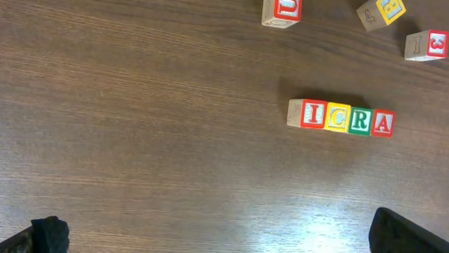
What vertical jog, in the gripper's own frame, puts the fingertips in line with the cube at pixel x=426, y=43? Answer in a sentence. The vertical component of the cube at pixel x=426, y=43's offset from the gripper axis, in the wrist image, is 15 mm up.
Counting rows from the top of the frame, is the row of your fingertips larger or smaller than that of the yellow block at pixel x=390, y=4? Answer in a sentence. The row number is larger for the fingertips.
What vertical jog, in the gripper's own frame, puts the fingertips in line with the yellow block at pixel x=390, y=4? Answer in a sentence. The vertical component of the yellow block at pixel x=390, y=4's offset from the gripper axis, in the wrist image, is 57 mm up.
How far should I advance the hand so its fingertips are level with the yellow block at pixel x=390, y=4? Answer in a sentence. To be level with the yellow block at pixel x=390, y=4, the gripper must still advance 275 mm.
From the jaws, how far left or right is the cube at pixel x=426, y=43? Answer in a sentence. The lateral offset of the cube at pixel x=426, y=43 from the gripper fingertips is 254 mm to the right.
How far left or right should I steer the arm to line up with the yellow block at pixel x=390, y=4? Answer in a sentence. The off-center distance of the yellow block at pixel x=390, y=4 from the gripper centerline is 200 mm to the right.
